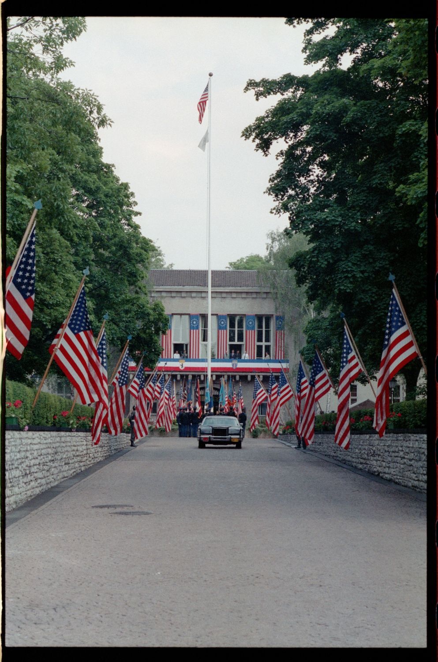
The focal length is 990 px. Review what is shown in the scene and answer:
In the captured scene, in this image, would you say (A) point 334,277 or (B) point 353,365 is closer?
(B) point 353,365

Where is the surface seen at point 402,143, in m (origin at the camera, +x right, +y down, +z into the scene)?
(5.20, -5.32, 28.08)

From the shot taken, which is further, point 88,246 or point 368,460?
point 88,246

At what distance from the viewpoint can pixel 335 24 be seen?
30844 millimetres

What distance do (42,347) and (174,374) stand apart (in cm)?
4311

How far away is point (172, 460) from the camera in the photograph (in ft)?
101

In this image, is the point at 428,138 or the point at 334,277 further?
the point at 334,277

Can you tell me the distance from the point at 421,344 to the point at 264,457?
9.52 meters

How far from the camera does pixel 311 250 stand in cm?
2977

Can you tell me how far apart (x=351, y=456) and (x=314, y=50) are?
506 inches

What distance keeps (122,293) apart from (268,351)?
1471 inches

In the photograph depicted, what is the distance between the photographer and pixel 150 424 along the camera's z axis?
72.8 metres

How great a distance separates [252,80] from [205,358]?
153ft

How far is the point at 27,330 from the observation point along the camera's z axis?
13.3 metres

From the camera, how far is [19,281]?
44.1 ft

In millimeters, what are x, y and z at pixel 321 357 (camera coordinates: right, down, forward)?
(3264, 851, 31500)

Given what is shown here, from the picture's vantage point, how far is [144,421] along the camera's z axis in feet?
134

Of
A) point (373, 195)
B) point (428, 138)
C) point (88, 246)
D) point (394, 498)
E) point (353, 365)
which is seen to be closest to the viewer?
point (428, 138)

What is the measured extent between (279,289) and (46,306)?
45424mm

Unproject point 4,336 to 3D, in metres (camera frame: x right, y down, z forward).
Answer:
(-1.04, 0.03, 4.79)

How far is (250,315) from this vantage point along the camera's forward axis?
79562 millimetres

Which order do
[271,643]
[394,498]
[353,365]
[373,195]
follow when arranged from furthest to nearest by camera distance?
[373,195]
[353,365]
[394,498]
[271,643]

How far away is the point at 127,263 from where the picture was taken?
43.6 meters
